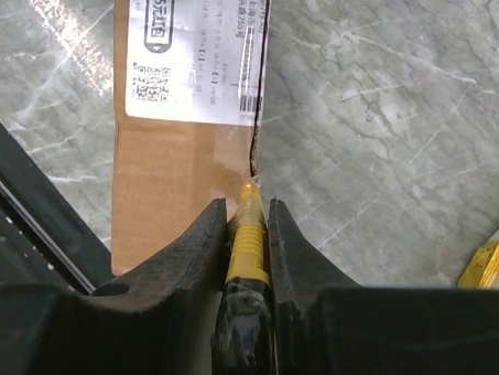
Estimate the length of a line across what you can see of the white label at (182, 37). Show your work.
Physical size ≈ 6.3 cm
Edge pixels: (128, 35), (263, 42)
Size in pixels = √((263 - 128)² + (42 - 35)²) = 135 px
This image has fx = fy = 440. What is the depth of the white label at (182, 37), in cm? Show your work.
Depth = focal length × physical size / size in pixels = 440 × 6.3 / 135 = 20.5 cm
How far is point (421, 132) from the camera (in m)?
0.288
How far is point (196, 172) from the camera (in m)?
0.208
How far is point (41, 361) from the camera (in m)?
0.032
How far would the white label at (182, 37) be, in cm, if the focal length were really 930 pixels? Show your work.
Depth = focal length × physical size / size in pixels = 930 × 6.3 / 135 = 43.4 cm
